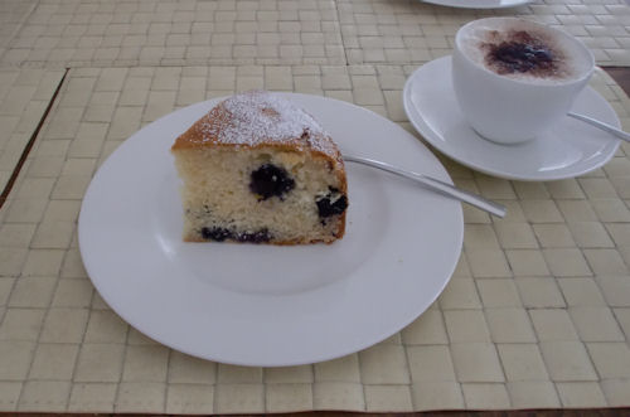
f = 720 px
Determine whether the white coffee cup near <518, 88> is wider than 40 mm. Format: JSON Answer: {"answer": true}
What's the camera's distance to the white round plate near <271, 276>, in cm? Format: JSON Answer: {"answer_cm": 43.1}
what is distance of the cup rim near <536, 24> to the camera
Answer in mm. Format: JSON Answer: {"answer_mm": 502}
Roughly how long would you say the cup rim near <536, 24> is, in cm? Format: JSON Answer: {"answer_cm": 9.6}
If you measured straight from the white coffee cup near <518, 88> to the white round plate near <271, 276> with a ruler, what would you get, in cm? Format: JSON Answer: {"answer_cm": 19.5}
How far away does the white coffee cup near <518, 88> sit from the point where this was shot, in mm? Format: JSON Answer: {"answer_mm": 457}
